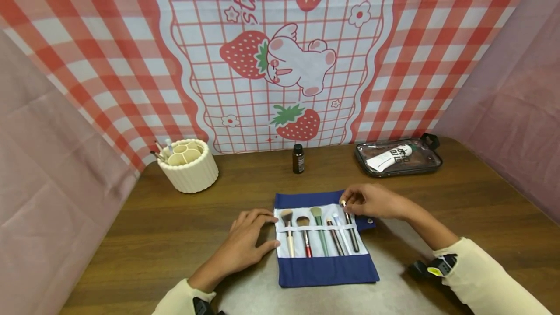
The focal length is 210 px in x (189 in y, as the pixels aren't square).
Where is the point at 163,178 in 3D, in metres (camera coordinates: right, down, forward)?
(-0.338, 0.069, 0.613)

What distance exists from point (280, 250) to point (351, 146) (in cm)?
44.3

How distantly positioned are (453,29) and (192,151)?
0.682 metres

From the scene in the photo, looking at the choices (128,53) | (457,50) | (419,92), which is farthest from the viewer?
(419,92)

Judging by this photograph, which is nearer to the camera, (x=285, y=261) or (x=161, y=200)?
(x=285, y=261)

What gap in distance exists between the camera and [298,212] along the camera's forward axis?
502 millimetres

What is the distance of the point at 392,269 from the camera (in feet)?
1.340

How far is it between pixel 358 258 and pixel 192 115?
53.5 centimetres

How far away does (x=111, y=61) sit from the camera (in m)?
0.442

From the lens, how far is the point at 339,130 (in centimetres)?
66.5

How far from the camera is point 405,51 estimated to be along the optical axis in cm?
50.6

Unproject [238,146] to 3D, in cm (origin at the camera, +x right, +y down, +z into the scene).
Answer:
(-13.1, -3.8, 67.0)

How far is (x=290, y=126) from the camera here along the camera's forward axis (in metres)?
0.610

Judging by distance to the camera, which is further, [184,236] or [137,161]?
[137,161]

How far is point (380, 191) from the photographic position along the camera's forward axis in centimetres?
40.8

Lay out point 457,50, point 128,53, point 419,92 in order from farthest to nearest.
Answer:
1. point 419,92
2. point 457,50
3. point 128,53

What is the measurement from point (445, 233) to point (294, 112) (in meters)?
0.424

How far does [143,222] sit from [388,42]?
28.92 inches

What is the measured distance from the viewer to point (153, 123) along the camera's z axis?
0.568 meters

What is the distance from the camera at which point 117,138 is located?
1.760 feet

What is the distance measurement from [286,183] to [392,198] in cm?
27.5

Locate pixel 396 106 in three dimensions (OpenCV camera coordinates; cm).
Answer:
(34.5, -16.8, 62.4)
